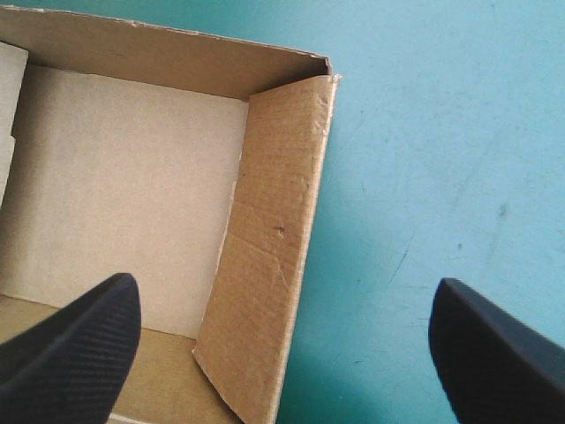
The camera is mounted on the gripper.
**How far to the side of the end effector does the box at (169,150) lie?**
It comes to 0.084 meters left.

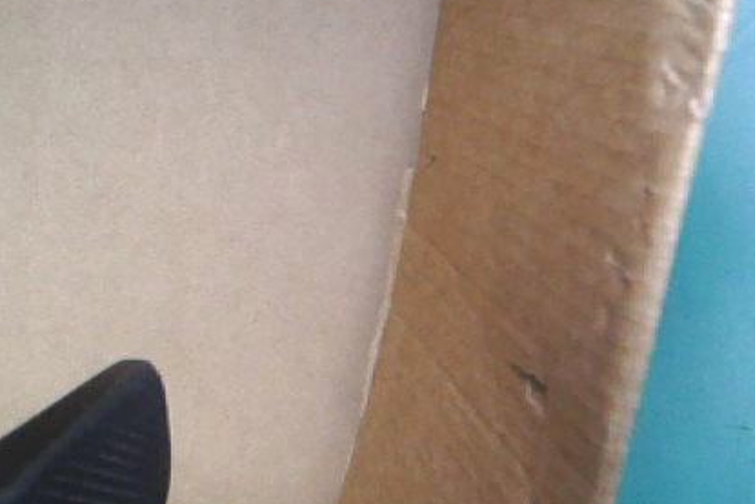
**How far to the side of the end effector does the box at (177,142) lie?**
It comes to 0.079 meters left.

